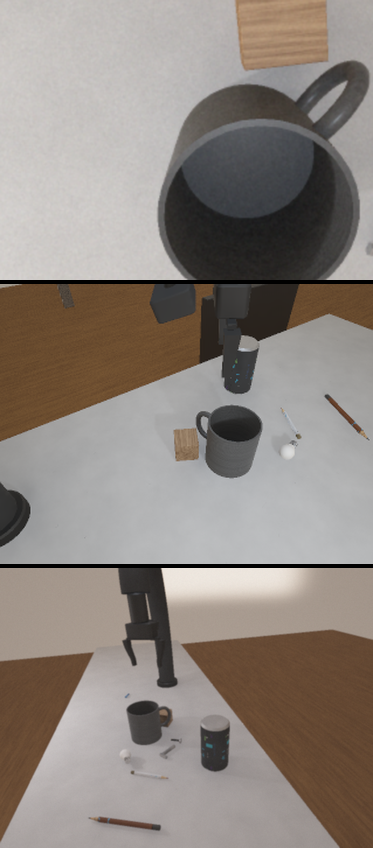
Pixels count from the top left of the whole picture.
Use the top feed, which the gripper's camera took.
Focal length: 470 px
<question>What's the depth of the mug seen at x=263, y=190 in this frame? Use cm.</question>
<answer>About 29.6 cm</answer>
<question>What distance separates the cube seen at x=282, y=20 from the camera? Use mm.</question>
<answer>About 232 mm</answer>
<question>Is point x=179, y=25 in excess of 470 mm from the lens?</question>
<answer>No</answer>
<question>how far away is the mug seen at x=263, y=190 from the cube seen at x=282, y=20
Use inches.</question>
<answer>About 4.4 in</answer>
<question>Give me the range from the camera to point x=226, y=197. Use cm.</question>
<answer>About 29.9 cm</answer>
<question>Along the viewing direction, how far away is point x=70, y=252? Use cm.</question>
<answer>About 32.1 cm</answer>
